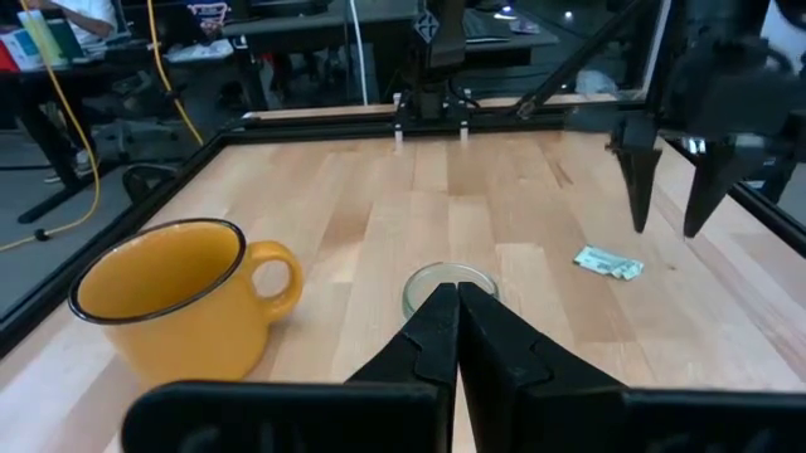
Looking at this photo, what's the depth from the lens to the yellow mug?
Roughly 13 inches
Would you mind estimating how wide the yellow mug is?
Roughly 5 inches
